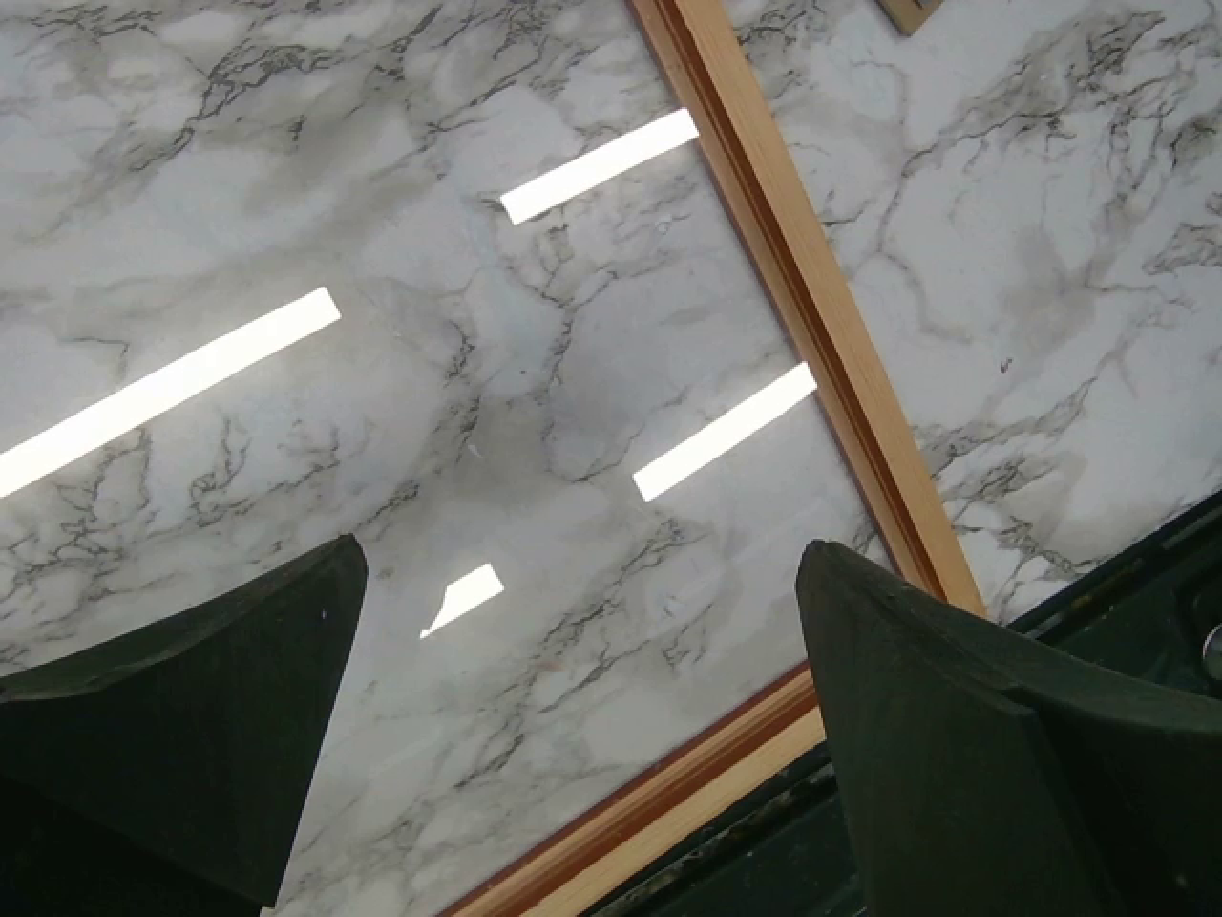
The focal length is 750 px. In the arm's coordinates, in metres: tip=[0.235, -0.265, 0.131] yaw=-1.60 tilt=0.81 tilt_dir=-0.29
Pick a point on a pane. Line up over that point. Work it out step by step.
Pane: at (231, 161)
Where the gripper would land: (510, 488)
Gap right in the image ~ -0.083 m
Gap up in the image ~ 0.103 m
Image right, in the arm's axes = (cos(yaw), sin(yaw)) = (cos(-1.60), sin(-1.60)) = (-0.029, -1.000)
Image up, in the arm's axes = (-sin(yaw), cos(yaw)) = (1.000, -0.029)
Move = gap right * image right + gap up * image up = -0.083 * (-0.029, -1.000) + 0.103 * (1.000, -0.029) = (0.105, 0.080) m
Goal = tip + move = (0.235, -0.265) + (0.105, 0.080) = (0.340, -0.185) m
Distance to move = sqrt(0.105**2 + 0.080**2) = 0.132 m
Lined up already (within 0.02 m)? 0.132 >= 0.02, so no
